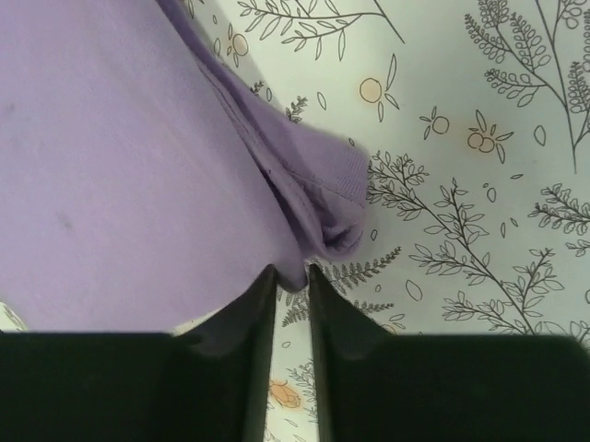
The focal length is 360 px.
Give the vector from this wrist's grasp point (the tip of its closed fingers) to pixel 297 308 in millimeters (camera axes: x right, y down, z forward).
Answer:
(2, 23, 33)

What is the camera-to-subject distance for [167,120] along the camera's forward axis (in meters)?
0.146

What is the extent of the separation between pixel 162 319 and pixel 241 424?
0.146 metres

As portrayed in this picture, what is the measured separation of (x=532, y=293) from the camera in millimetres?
134

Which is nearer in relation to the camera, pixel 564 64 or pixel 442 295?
pixel 564 64

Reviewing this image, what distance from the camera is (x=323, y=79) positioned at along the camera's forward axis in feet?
0.444

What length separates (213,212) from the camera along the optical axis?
0.517ft

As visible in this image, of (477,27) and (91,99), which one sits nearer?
(477,27)

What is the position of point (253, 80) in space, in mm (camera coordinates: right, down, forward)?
(-17, -58, 146)

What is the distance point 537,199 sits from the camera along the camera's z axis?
12.2cm

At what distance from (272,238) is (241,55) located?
7.4cm

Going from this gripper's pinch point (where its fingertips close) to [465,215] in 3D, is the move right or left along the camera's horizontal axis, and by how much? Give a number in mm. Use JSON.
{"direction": "right", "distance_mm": 64}

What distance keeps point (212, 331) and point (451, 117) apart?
0.103 m

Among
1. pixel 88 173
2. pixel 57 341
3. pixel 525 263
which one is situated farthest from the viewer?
pixel 88 173

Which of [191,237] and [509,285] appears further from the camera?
[191,237]

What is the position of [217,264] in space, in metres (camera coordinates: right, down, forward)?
(-0.036, 0.018, 0.168)

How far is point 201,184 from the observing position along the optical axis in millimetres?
155

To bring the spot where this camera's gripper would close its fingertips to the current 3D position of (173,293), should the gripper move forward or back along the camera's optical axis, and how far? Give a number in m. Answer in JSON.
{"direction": "forward", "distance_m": 0.036}

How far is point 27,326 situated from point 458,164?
0.277 metres

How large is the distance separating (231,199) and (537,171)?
111mm

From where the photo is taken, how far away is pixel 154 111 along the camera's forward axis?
14.7 cm

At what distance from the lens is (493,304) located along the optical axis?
0.465 ft

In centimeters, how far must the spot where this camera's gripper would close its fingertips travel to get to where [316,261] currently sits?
1.9

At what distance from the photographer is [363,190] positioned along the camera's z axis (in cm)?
14.2

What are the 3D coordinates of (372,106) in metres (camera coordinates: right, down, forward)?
(0.028, -0.043, 0.132)

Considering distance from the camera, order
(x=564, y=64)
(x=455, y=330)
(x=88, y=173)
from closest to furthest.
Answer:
(x=564, y=64) < (x=455, y=330) < (x=88, y=173)

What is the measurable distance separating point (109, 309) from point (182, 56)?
0.481 feet
